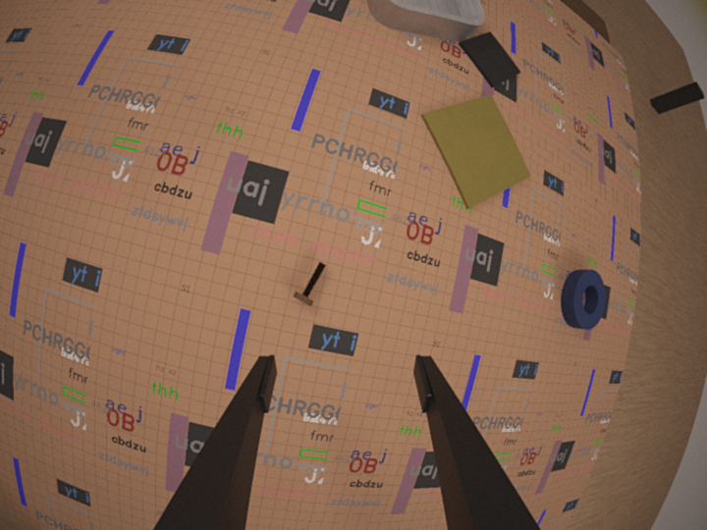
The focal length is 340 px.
### Estimate the extra distance from the camera to the tile near (x=476, y=148) compared with the bolt near (x=310, y=285). In metres, please. No need to be exact.
0.05m

### Estimate, in the real 3D scene, the distance from pixel (x=384, y=311) to the tile near (x=476, y=148). In metres, please. No need to be exact.
0.17m

### What depth does the camera see pixel (x=475, y=283) at? In metres, please. No need to be exact.
0.28m

